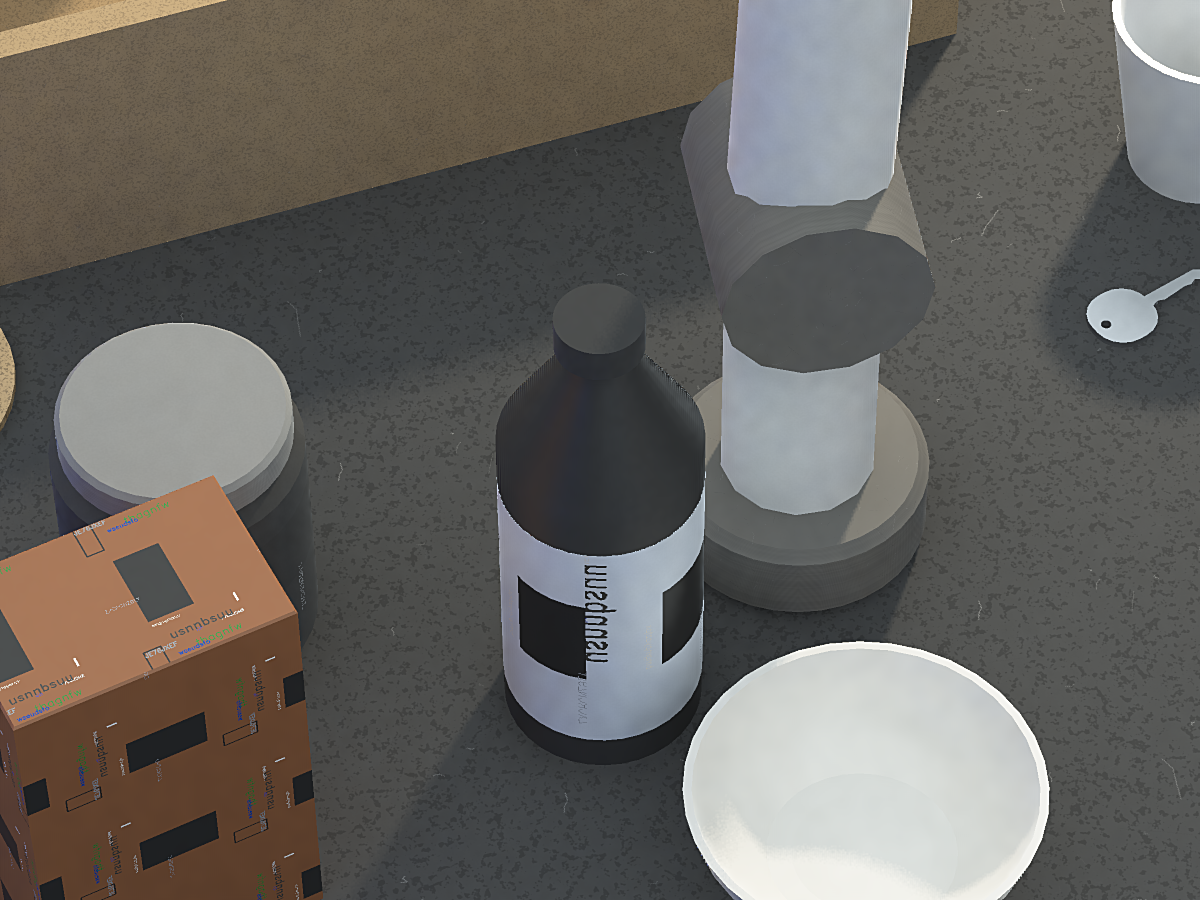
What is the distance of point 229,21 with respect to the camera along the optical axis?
181.7cm

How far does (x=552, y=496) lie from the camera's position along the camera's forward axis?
163.4cm

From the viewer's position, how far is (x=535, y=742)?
1747mm

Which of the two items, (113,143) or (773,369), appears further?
(113,143)

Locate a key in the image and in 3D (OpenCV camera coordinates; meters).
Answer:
(1132, 312), at (0.199, -0.051, 1.866)

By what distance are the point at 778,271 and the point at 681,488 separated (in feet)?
0.256

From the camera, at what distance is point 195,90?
183.9cm

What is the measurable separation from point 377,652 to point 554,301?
175mm

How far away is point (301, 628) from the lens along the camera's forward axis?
1759 mm

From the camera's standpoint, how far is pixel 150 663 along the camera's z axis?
5.144 feet

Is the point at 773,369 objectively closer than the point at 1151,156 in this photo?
Yes

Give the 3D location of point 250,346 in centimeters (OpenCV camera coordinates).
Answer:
(-12.0, -3.5, 171.3)

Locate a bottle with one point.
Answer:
(601, 539)

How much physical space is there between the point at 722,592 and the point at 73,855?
28.3 cm

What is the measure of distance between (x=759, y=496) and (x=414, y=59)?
0.229 meters

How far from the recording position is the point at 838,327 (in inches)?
65.79

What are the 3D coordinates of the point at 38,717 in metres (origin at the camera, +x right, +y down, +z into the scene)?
(-0.175, 0.083, 1.555)

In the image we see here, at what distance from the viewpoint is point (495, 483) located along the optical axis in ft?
5.973
